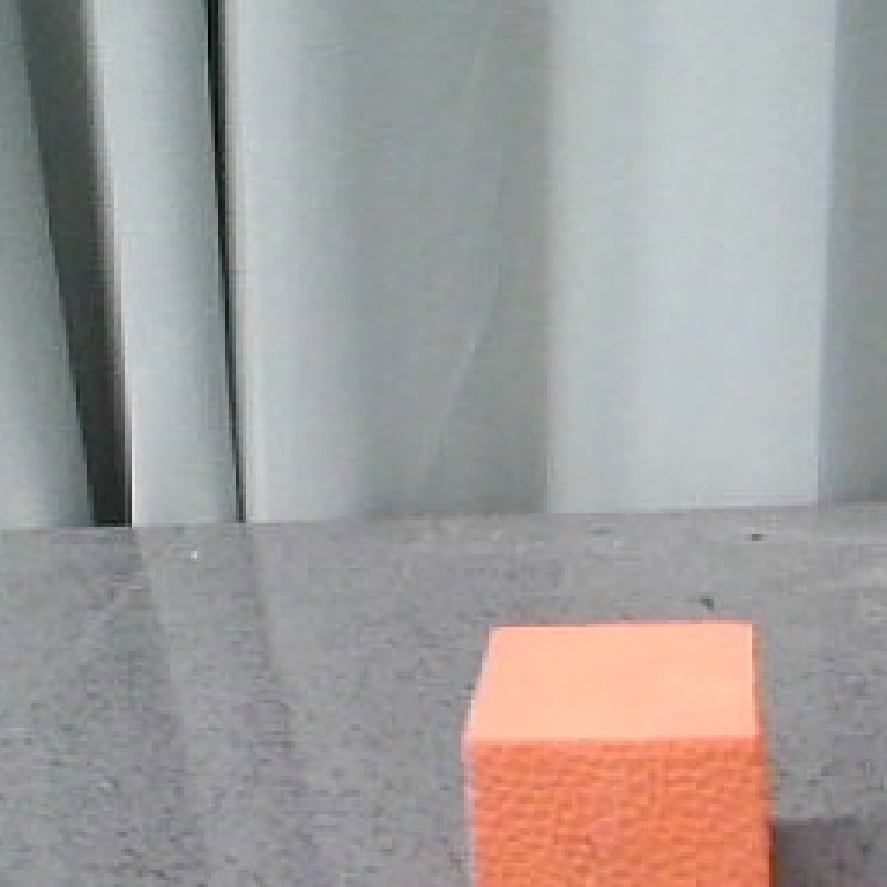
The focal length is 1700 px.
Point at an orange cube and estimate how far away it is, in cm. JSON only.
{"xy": [615, 736], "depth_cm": 32.5}
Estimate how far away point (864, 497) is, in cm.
68.7
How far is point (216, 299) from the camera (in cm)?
65.2
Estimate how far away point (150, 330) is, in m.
0.650
